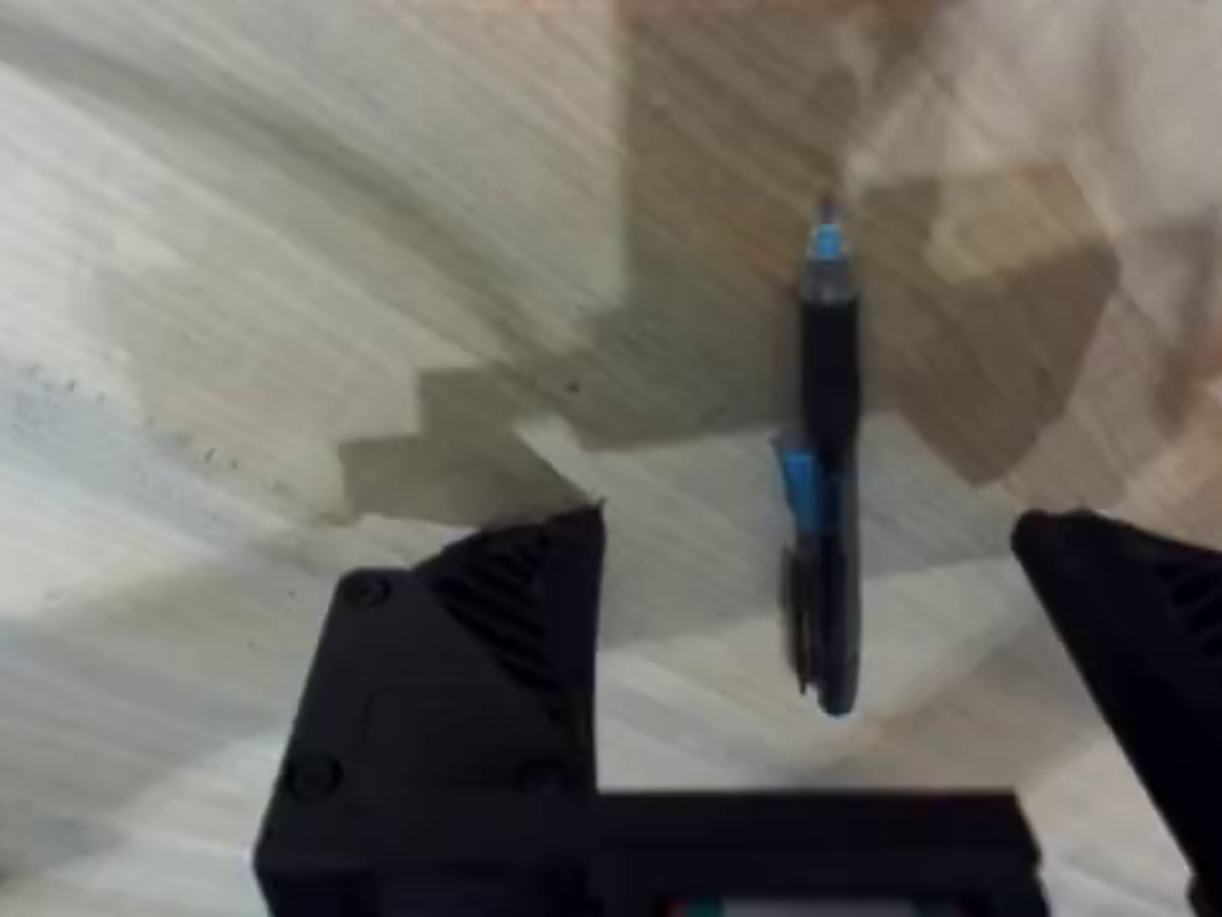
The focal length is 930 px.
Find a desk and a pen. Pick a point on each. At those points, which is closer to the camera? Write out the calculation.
Desk: at (98, 306), depth ≈ 15.7 cm
Pen: at (826, 459), depth ≈ 19.5 cm
Comparison: 15.7 < 19.5
Answer: desk
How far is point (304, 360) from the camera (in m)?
0.17
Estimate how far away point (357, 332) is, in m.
0.17
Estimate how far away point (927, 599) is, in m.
0.24
